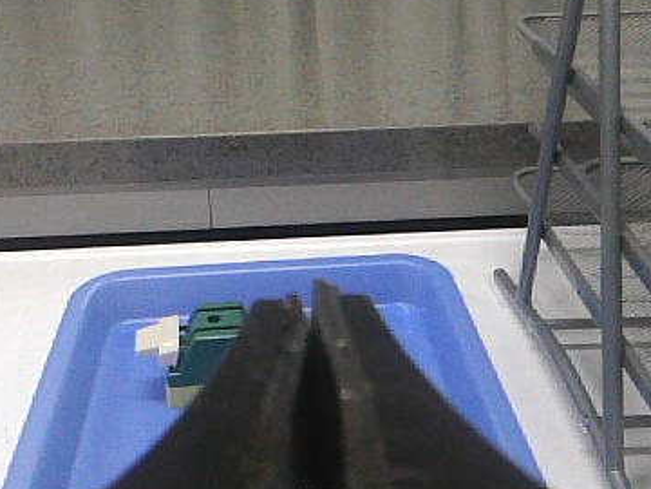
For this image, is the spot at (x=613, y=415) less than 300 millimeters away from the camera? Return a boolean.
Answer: False
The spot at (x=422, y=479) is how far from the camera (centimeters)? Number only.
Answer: 7.6
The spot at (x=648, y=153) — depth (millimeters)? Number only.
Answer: 413
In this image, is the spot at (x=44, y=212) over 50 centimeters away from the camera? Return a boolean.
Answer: True
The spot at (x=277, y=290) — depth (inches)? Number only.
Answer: 25.0
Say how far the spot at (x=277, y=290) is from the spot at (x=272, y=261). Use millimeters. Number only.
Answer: 22
